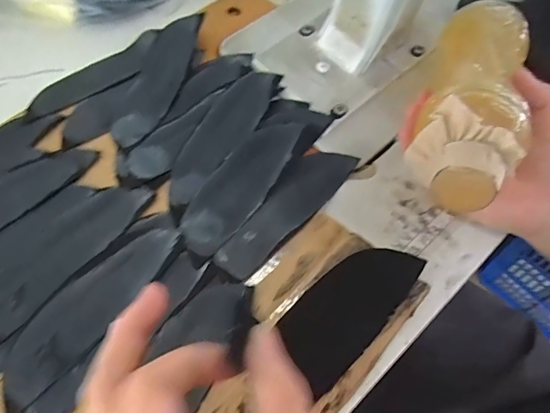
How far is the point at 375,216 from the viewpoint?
1.081 feet

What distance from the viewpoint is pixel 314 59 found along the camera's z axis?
1.244ft

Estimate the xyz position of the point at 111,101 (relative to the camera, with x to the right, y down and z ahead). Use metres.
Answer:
(-0.144, -0.092, 0.370)

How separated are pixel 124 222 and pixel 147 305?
14.7 cm

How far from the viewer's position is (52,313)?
0.924ft

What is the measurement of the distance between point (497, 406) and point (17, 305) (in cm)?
40.6

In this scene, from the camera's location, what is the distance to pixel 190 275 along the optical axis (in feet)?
0.969

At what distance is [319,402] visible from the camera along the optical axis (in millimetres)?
259

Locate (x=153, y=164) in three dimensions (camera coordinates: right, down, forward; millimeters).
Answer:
(-98, -34, 337)

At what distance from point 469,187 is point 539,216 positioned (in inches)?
3.90

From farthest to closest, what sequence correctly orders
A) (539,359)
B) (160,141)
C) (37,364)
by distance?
(539,359) > (160,141) > (37,364)

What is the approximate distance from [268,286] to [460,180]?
0.464 feet

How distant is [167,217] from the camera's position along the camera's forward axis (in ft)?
1.035

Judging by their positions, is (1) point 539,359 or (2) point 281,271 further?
(1) point 539,359

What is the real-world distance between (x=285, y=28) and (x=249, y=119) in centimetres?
11.4

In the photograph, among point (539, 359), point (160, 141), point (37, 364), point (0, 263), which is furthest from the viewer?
point (539, 359)

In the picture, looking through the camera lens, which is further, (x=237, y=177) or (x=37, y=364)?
(x=237, y=177)

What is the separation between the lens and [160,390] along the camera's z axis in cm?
14.9

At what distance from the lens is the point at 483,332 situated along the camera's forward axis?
1.429ft

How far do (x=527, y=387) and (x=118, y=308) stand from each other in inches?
14.52

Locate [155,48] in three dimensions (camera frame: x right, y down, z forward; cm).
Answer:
(-11.1, -14.7, 39.1)

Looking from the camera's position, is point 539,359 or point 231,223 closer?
point 231,223

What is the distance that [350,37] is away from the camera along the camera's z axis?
1.210 feet
